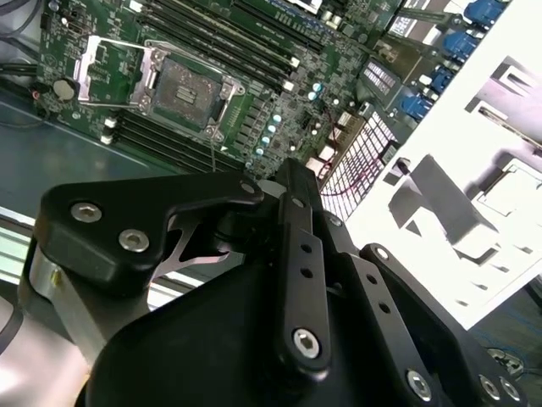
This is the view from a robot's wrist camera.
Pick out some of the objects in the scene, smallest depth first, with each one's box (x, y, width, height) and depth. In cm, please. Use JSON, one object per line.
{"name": "blue connector", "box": [443, 31, 37, 30], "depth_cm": 19.4}
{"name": "blue connector", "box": [429, 66, 25, 29], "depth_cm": 20.7}
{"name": "blue connector", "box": [400, 95, 33, 26], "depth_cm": 21.4}
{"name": "green computer motherboard", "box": [38, 0, 363, 177], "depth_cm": 33.0}
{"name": "white plastic panel", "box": [346, 0, 196, 328], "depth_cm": 36.9}

